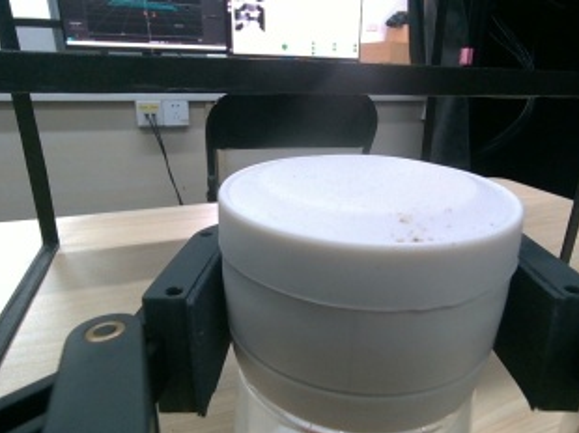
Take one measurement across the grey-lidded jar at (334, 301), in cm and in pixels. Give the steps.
Actual size ≈ 5.1 cm
Endpoints: (226, 301), (505, 301)
Apparent size = 505 − 226 = 279 px
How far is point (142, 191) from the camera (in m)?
1.423
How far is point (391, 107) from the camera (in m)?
1.659
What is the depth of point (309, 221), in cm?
6.6
